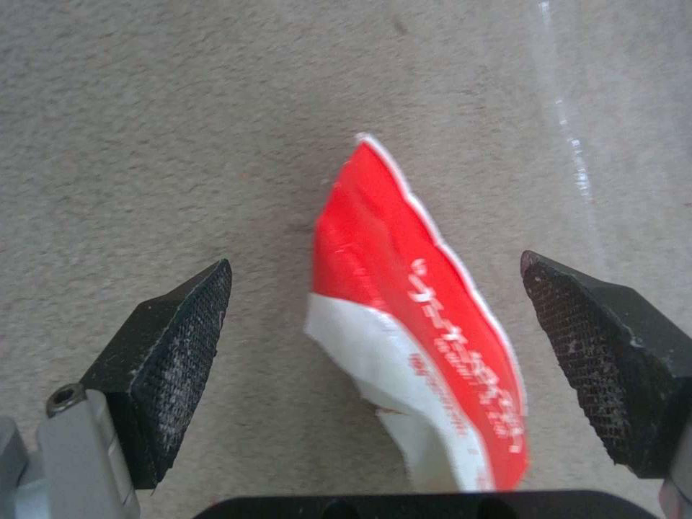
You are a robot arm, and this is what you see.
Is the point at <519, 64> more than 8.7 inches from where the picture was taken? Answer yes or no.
Yes
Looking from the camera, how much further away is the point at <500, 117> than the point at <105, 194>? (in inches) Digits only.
4.9
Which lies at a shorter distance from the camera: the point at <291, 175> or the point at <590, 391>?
point at <590, 391>
